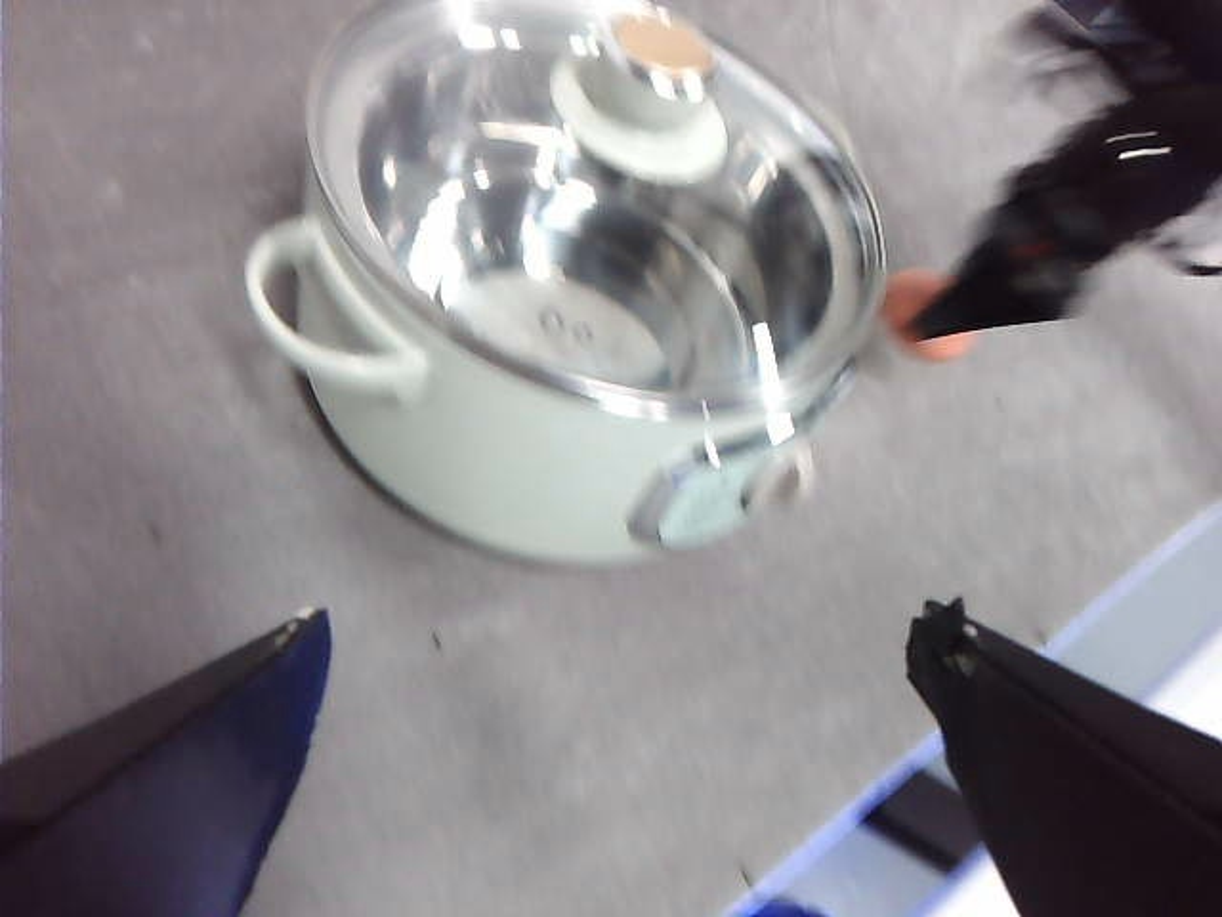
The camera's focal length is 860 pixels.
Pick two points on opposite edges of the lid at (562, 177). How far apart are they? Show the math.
Real span: about 24.0 cm
Edges: (323, 58), (866, 329)
Span in the image = sqrt((866 - 323)^2 + (329 - 58)^2) = 607 px
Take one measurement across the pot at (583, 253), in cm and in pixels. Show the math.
Real span: about 21.6 cm
Edges: (308, 181), (847, 376)
Span in the image = sqrt((847 - 308)^2 + (376 - 181)^2) = 573 px
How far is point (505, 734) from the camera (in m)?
0.362
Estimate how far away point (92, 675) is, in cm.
33.0
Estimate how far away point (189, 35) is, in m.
0.529
